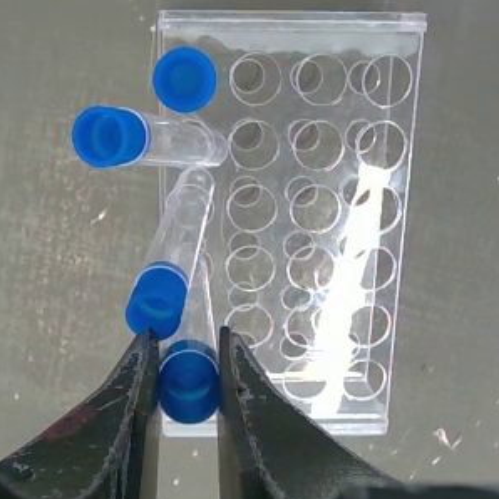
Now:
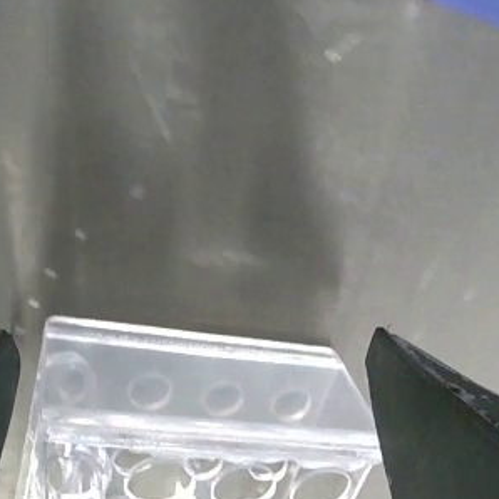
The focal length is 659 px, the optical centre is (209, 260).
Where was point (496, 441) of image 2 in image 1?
on the gripper
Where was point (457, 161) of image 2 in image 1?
out of view
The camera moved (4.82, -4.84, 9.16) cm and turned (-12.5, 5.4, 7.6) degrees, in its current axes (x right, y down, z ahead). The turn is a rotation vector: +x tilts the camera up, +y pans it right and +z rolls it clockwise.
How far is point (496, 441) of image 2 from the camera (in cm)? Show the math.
Match in image 1: it moves with the camera, so can't triangulate
Depth by eye ≈ 8.7 cm
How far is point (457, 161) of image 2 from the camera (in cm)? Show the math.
Match in image 1: out of view, so can't triangulate
Depth by eye ≈ 15.5 cm
